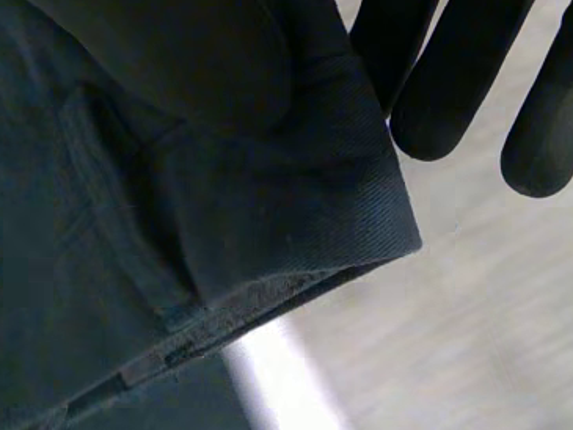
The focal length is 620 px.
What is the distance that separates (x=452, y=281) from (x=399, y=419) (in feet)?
0.416

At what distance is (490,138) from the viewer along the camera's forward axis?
0.518m

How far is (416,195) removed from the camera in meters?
0.537

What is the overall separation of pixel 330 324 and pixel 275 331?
0.161 ft

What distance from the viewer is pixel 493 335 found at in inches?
20.11

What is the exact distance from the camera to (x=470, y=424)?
0.514 meters

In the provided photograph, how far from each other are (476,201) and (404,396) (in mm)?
178

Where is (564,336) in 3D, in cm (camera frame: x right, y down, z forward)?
(22.8, 10.0, 49.2)

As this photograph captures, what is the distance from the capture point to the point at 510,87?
514 millimetres

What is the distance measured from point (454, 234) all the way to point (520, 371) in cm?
12.5

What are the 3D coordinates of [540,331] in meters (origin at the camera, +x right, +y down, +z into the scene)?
(0.210, 0.097, 0.499)

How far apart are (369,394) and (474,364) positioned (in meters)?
0.095

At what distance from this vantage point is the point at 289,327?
56.9 cm

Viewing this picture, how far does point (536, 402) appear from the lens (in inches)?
19.59

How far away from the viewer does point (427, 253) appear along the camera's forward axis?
1.745 feet

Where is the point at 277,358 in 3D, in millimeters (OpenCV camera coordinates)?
(-7, 120, 531)

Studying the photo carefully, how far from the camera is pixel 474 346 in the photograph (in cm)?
51.6
